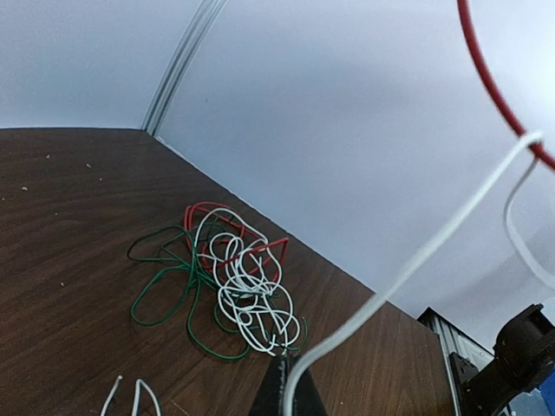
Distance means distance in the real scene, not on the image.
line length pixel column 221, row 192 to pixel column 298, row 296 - 23.7 centimeters.
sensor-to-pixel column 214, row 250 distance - 33.0 centimeters.
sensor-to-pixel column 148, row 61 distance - 48.2 centimeters.
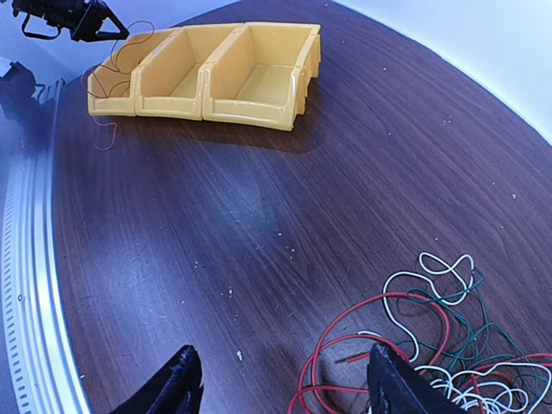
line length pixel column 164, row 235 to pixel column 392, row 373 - 28.6 centimeters.
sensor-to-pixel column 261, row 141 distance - 36.2 centimeters.
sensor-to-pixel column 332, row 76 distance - 42.1 centimeters.
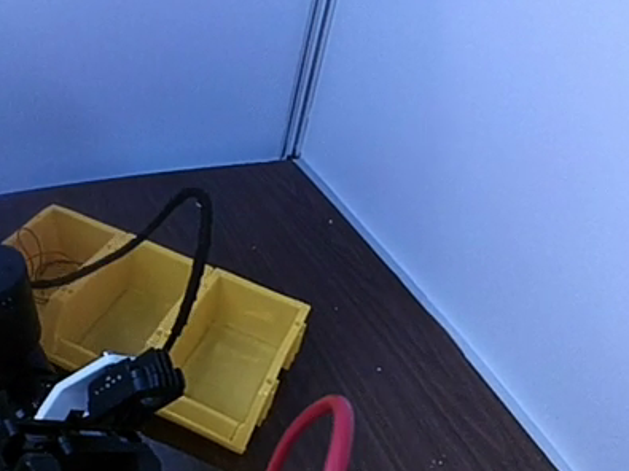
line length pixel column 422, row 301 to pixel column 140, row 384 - 59.9 centimeters.
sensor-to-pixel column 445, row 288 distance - 77.4 centimeters.
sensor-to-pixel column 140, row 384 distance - 25.7 centimeters.
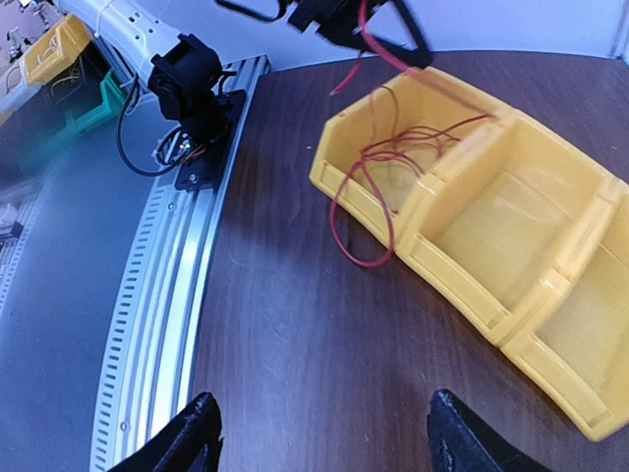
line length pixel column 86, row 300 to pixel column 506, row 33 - 79.4 centimeters.
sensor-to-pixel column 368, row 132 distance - 33.6 centimeters.
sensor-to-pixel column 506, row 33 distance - 46.2 centimeters.
